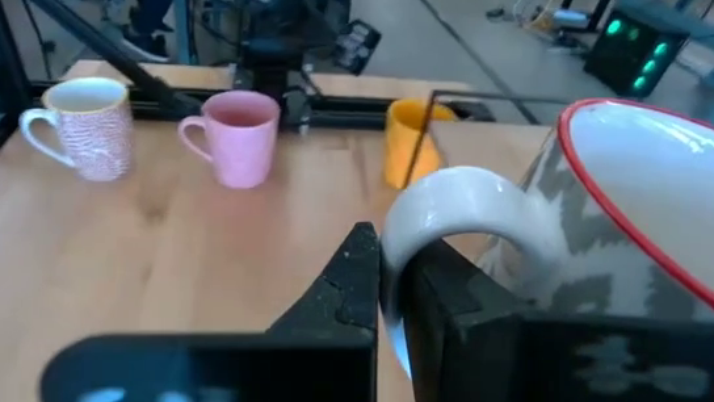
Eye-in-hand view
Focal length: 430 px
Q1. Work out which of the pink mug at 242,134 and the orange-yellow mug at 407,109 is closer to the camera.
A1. pink mug

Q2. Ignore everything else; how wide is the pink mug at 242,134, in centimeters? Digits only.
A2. 10.9

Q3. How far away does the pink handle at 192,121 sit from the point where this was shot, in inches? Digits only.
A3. 20.1

